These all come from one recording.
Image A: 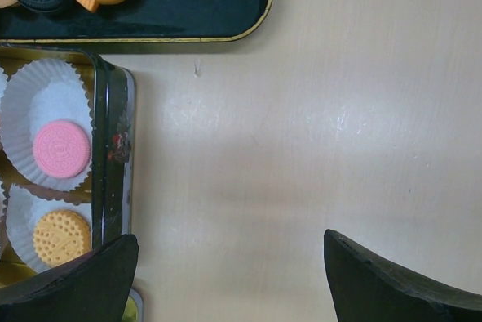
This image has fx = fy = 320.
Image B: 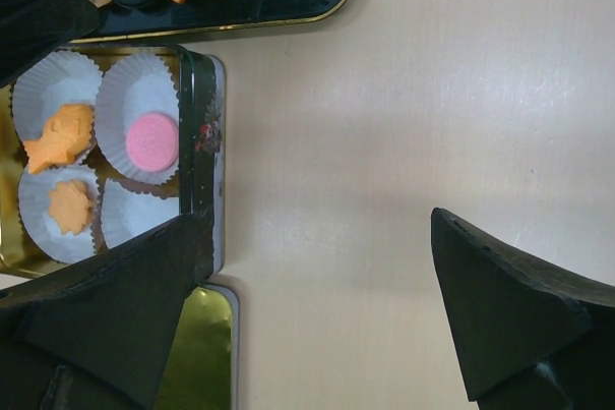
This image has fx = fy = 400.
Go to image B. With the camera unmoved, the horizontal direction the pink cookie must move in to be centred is right.
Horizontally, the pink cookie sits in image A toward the left.
